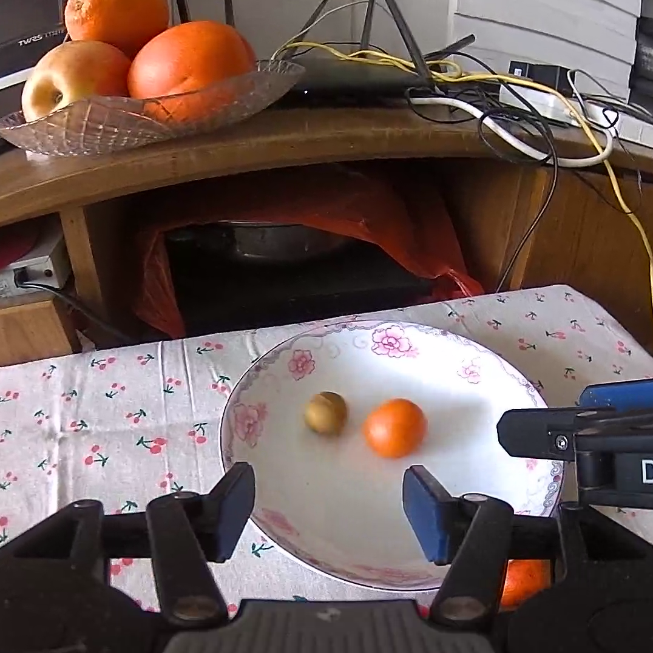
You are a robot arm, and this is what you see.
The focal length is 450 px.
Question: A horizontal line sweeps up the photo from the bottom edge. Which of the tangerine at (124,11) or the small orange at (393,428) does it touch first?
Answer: The small orange

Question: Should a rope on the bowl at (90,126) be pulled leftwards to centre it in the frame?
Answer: No

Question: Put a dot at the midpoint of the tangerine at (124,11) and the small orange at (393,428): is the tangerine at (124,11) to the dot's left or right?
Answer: Left

